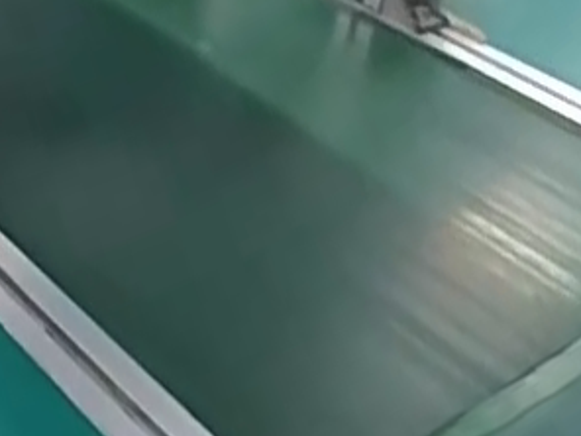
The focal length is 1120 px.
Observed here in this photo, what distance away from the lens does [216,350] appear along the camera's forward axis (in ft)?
3.768

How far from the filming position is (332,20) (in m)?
0.946

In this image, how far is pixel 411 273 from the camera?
1074 mm

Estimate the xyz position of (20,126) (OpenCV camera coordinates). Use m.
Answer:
(-0.199, -0.068, 0.808)

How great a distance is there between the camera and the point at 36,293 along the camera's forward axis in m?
0.543

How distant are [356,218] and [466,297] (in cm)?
13.6

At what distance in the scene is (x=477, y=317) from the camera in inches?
43.38

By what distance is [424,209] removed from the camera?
1.027 m

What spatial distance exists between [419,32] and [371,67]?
0.073 metres

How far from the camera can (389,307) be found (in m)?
1.103

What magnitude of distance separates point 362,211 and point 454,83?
172 millimetres

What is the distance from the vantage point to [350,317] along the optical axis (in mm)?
1121

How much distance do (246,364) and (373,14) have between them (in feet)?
1.336

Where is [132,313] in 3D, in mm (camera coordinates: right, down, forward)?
(-158, 95, 1111)

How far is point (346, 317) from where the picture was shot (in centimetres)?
112.0

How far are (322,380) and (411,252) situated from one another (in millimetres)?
187

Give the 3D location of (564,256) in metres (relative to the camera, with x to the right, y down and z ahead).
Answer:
(0.245, 0.034, 1.068)

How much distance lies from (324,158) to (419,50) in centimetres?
13.2
